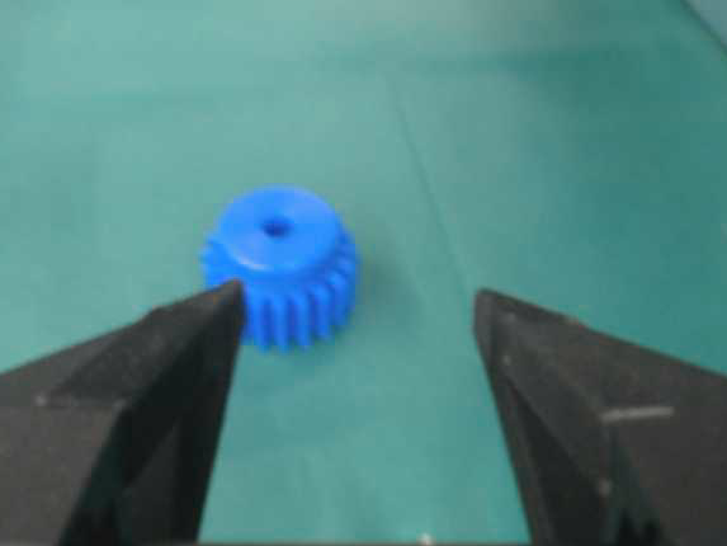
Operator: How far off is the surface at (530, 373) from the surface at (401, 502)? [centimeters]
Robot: 19.1 centimeters
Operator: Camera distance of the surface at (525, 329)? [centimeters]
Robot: 12.9 centimeters
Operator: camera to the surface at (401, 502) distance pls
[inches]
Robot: 11.9 inches
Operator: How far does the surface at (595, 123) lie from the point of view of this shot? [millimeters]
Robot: 470 millimeters
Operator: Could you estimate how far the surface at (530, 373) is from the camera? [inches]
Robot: 4.9 inches
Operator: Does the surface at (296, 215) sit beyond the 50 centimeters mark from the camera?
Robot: no
